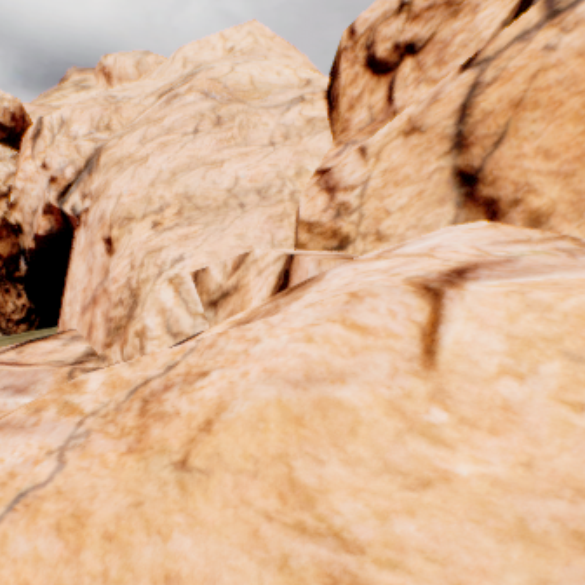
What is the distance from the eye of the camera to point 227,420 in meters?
5.72

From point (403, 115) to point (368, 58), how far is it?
472cm

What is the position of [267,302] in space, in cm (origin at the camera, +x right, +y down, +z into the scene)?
(-43, 17, 880)

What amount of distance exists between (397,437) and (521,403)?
114 cm

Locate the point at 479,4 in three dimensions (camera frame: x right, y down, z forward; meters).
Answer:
(3.61, -5.70, 12.88)

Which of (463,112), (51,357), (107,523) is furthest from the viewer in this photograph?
(51,357)

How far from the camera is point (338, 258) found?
9.60m

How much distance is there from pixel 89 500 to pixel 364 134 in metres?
11.0

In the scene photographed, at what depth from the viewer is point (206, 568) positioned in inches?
180

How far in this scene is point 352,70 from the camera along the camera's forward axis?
15970mm

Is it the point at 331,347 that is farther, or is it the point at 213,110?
the point at 213,110

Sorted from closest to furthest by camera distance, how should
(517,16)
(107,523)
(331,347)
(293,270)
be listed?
(107,523)
(331,347)
(293,270)
(517,16)

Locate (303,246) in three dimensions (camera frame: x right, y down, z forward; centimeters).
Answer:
(16, -88, 1163)

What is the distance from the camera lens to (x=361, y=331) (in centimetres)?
624

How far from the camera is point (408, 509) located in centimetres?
478

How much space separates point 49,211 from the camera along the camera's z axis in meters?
19.2

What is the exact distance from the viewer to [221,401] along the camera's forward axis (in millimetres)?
6026

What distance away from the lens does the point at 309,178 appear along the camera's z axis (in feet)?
47.6

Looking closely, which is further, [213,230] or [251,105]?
[251,105]

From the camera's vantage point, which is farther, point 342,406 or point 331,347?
point 331,347

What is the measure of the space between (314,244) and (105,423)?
20.0 ft

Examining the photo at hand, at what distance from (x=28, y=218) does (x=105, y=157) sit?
620cm

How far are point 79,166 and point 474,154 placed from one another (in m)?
13.1
